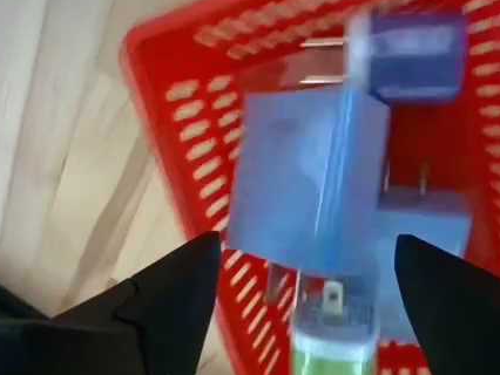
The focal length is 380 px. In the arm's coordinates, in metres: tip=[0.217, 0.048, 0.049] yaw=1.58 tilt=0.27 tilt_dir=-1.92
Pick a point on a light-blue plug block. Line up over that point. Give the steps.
Light-blue plug block: pixel (305, 195)
Going straight down, the gripper lands at: (306, 249)
Error right in the picture ~ 0.000 m
Error up in the picture ~ 0.016 m
Picture right, in the arm's axes = (cos(yaw), sin(yaw)) = (cos(1.58), sin(1.58)) = (-0.009, 1.000)
Picture up, in the arm's axes = (-sin(yaw), cos(yaw)) = (-1.000, -0.009)
Move = error right * picture right + error up * picture up = 0.000 * (-0.009, 1.000) + 0.016 * (-1.000, -0.009) = (-0.016, 0.000) m
Target = tip + move = (0.217, 0.048) + (-0.016, 0.000) = (0.201, 0.048) m
Distance to move = sqrt((-0.016)**2 + 0.000**2) = 0.016 m
Lined up to begin with (within 0.02 m)? 0.016 < 0.02, so yes
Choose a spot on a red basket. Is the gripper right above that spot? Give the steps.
Red basket: pixel (498, 142)
Going straight down, the gripper lands at: (306, 249)
Error right in the picture ~ 0.058 m
Error up in the picture ~ 0.026 m
Picture right, in the arm's axes = (cos(yaw), sin(yaw)) = (cos(1.58), sin(1.58)) = (-0.009, 1.000)
Picture up, in the arm's axes = (-sin(yaw), cos(yaw)) = (-1.000, -0.009)
Move = error right * picture right + error up * picture up = 0.058 * (-0.009, 1.000) + 0.026 * (-1.000, -0.009) = (-0.027, 0.058) m
Target = tip + move = (0.217, 0.048) + (-0.027, 0.058) = (0.190, 0.106) m
Distance to move = sqrt((-0.027)**2 + 0.058**2) = 0.064 m
Lined up (within 0.02 m)? 0.064 >= 0.02, so no
